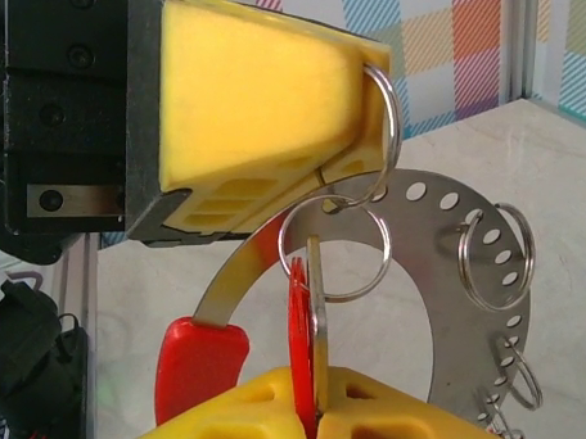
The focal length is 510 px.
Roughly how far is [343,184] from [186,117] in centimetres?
3.0

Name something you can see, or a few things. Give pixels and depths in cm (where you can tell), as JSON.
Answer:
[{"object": "red sleeve", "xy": [201, 370], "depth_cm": 10.8}, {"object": "small split ring", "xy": [337, 247]}, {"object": "key", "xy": [302, 311], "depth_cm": 7.4}, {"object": "keyring", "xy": [465, 271]}]

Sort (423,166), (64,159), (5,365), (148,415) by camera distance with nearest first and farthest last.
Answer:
1. (64,159)
2. (5,365)
3. (148,415)
4. (423,166)

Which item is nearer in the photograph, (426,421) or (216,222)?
(426,421)

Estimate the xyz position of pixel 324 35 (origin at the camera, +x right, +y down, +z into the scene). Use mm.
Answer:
(5, -30, 82)

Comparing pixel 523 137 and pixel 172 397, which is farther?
pixel 523 137

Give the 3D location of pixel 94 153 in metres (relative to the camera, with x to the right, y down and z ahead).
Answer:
(-0.053, -0.018, 0.136)

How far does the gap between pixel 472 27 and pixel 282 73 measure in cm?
81.1

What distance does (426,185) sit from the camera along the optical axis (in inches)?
4.18

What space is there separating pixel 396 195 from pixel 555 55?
2.641ft

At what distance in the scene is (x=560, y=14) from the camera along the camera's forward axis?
2.388ft

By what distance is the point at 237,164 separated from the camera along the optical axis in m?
0.085

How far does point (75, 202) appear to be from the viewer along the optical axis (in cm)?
14.0

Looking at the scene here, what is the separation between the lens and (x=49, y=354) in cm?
46.5

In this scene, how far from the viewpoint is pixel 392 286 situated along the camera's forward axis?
0.542 meters

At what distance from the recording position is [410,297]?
1.720 ft

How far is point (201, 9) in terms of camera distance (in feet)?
0.277

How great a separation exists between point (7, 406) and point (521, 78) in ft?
2.776
